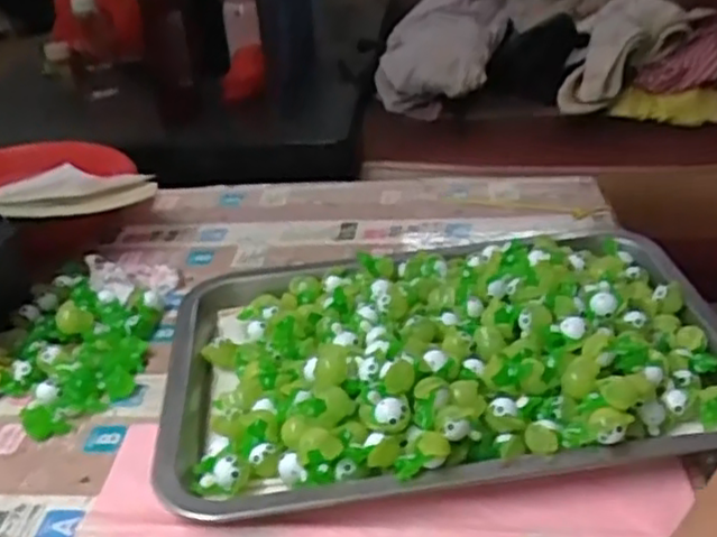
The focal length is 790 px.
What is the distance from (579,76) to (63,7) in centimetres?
94.4

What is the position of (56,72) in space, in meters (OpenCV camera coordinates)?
(-0.516, -0.335, 1.369)

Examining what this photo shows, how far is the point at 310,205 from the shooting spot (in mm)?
627

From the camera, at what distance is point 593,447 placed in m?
0.366

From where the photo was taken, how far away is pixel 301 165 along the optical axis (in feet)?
3.611

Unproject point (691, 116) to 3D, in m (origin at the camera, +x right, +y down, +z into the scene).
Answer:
(0.446, -0.204, 1.053)

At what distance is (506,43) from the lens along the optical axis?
1057 millimetres

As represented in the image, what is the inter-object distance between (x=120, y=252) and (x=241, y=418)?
0.807ft

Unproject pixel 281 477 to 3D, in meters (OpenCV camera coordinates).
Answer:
(-0.038, 0.103, 0.386)

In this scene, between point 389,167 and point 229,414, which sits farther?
point 389,167

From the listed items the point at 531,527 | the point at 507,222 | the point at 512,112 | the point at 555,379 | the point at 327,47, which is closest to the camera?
the point at 531,527

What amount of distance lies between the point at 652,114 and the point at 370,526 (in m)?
0.856

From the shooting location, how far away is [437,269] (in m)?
0.486

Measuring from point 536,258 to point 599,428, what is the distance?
0.122 m

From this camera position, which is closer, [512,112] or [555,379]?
[555,379]

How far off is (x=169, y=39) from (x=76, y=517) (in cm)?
94.1

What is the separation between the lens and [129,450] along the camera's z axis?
418 mm

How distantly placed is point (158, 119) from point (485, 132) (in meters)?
0.449

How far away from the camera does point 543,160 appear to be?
1.056 metres

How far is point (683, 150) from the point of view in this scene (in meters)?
1.049

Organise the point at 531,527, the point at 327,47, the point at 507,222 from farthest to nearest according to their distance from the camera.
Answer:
the point at 327,47 → the point at 507,222 → the point at 531,527

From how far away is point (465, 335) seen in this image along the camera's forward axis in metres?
0.418

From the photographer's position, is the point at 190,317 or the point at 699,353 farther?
the point at 190,317
